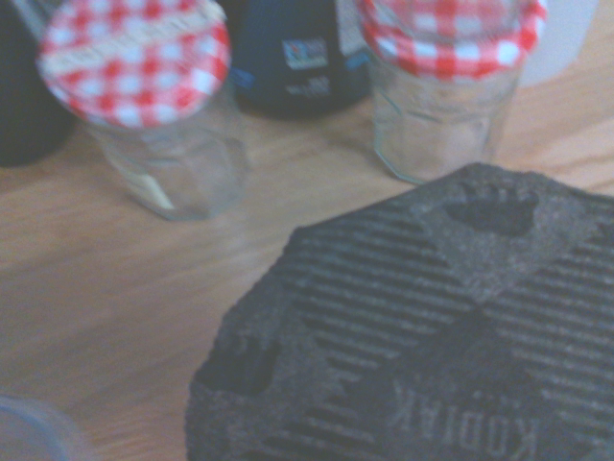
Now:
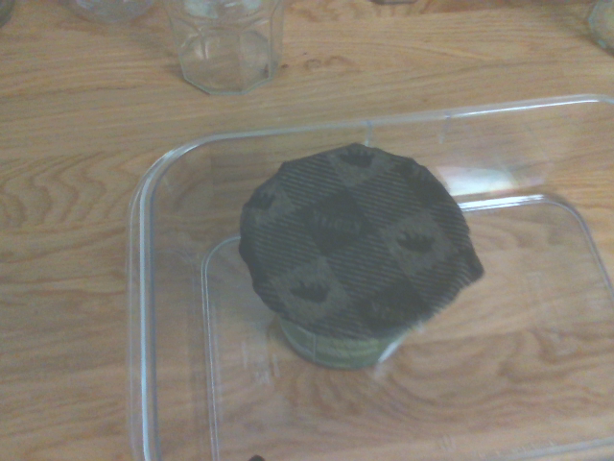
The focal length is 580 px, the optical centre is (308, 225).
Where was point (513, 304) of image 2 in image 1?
out of view
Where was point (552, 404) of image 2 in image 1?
out of view
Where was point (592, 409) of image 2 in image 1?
out of view
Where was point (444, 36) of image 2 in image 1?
out of view
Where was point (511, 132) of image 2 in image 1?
out of view
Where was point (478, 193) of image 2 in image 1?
out of view
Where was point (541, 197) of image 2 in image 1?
out of view
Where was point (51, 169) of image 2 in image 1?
out of view
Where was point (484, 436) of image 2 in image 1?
out of view
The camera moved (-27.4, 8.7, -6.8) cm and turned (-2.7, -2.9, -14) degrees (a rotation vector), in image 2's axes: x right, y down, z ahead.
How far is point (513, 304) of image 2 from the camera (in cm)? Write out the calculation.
In image 1: out of view, so can't triangulate
Depth by eye: about 31.4 cm
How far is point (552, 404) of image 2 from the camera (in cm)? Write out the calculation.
In image 1: out of view, so can't triangulate
Depth by eye: about 28.8 cm
